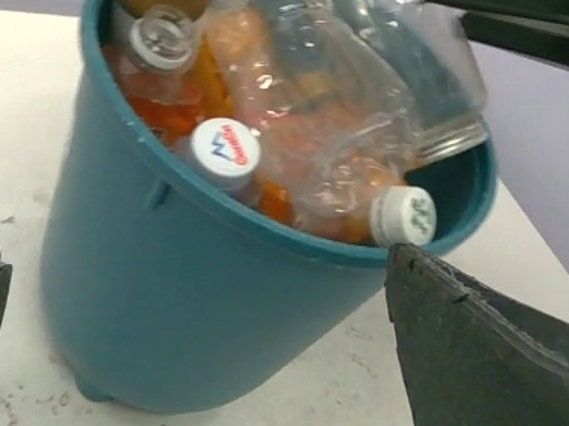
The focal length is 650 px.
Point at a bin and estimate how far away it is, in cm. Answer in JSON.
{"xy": [192, 291], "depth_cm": 32.1}
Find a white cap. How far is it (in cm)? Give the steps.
Location: (401, 212)
Endpoints: (370, 216), (436, 216)
Span in pixels = 436 − 370 = 66 px
Physical span ≈ 3.2 cm
Depth = focal length × physical span ÷ span in pixels = 650 × 3.2 ÷ 66 = 31.5 cm
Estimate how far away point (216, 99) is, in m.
0.331
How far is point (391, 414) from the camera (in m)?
0.565
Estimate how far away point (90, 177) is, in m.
0.328
